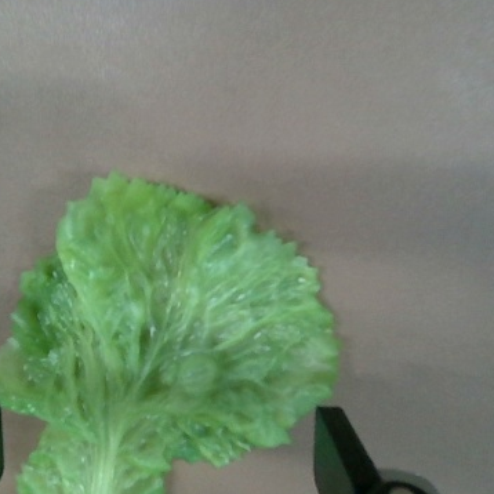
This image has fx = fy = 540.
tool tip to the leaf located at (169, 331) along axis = 2.5 centimetres
